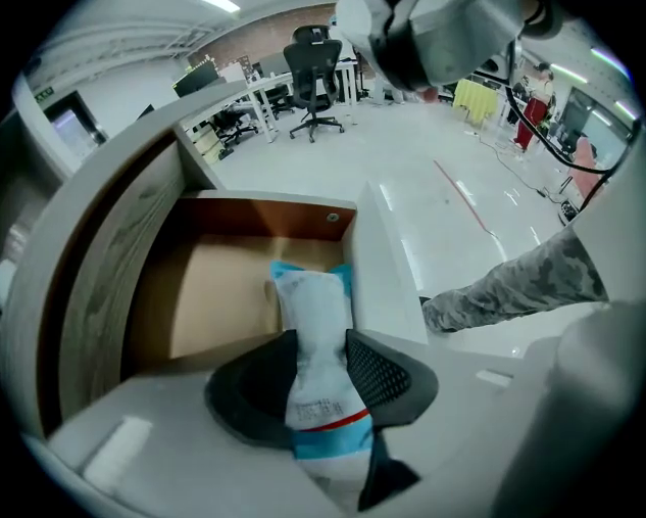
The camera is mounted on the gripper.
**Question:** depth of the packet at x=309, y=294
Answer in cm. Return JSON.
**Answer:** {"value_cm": 11.4}

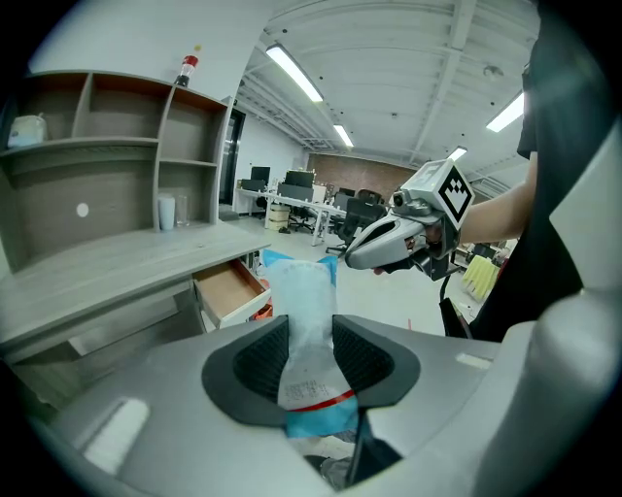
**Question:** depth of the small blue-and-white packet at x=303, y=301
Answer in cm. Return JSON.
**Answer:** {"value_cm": 11.2}

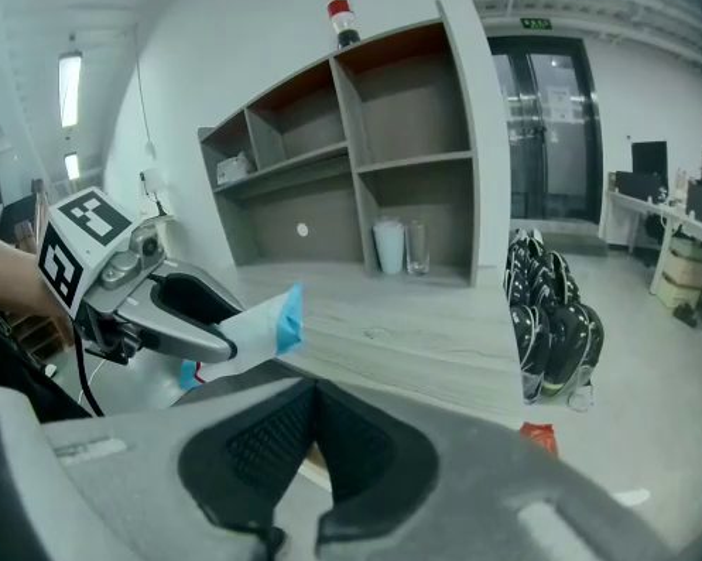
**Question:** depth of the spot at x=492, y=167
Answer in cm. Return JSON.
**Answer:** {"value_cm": 43.5}

